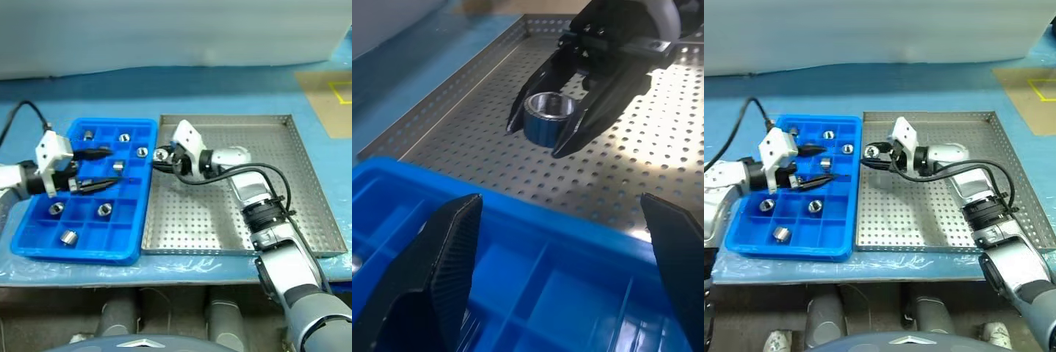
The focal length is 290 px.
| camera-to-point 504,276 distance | 0.207 meters |
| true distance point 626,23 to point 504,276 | 0.187 meters |
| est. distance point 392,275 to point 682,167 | 0.273 meters |
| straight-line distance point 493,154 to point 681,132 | 0.206 meters |
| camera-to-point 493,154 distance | 0.329 meters |
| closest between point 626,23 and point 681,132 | Point 626,23 |
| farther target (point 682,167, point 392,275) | Point 682,167 |
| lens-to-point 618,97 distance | 0.167 meters |
